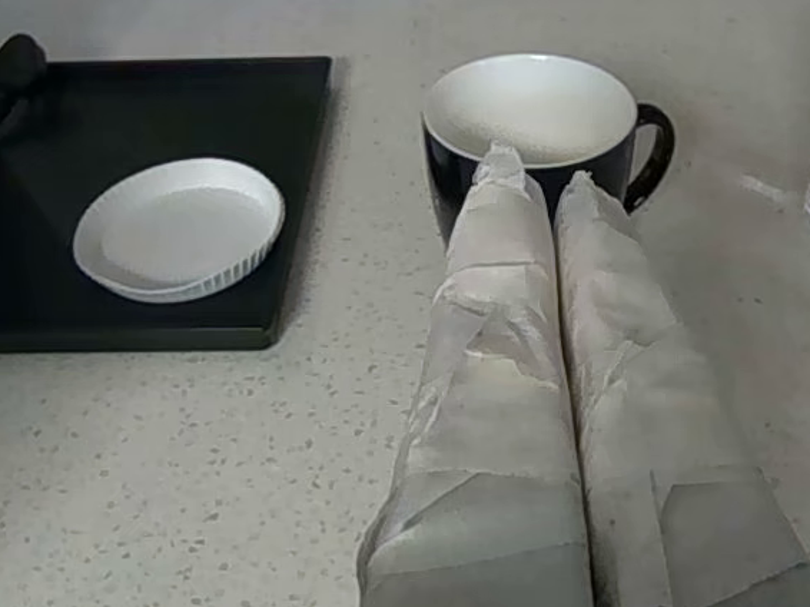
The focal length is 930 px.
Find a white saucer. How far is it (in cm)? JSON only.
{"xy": [176, 231], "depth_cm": 47.0}
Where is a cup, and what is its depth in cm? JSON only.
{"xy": [540, 102], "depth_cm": 44.3}
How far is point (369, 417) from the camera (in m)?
0.39
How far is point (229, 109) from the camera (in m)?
0.55
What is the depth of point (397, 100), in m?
0.56
